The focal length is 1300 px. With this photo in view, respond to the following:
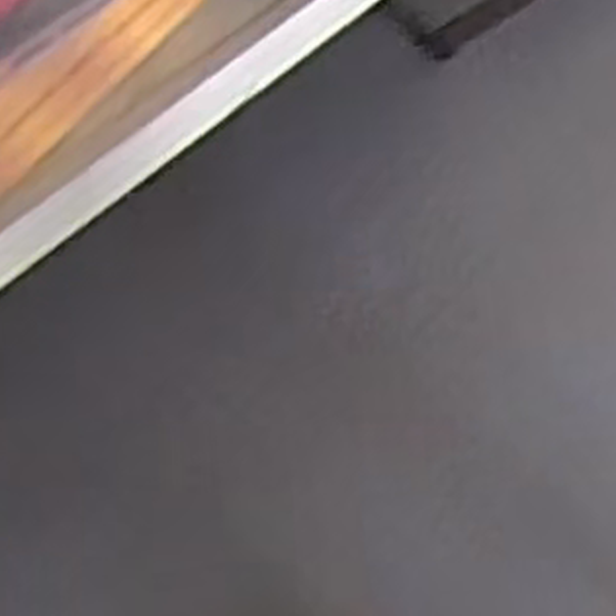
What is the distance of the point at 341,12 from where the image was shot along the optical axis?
3.491ft

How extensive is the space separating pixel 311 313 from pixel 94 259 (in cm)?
22.3

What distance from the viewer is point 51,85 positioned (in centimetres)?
88.4

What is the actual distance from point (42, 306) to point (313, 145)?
0.309 m

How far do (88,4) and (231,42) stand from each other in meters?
0.156

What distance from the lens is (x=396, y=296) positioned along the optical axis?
1.317m

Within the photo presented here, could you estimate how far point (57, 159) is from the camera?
0.914m

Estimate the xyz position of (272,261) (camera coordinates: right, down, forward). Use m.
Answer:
(-0.034, -0.046, 1.271)

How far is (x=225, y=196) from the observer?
1252mm

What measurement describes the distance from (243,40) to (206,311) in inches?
13.03

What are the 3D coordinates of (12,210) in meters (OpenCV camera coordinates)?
(-0.203, -0.067, 0.890)

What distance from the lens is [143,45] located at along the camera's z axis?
949 mm

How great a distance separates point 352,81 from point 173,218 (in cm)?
23.4

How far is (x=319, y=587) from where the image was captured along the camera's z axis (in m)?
1.140

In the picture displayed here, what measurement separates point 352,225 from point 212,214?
144mm

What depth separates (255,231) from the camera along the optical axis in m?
1.265

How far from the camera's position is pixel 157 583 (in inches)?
44.68

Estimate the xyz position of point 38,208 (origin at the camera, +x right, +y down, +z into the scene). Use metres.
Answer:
(-0.189, -0.070, 0.907)
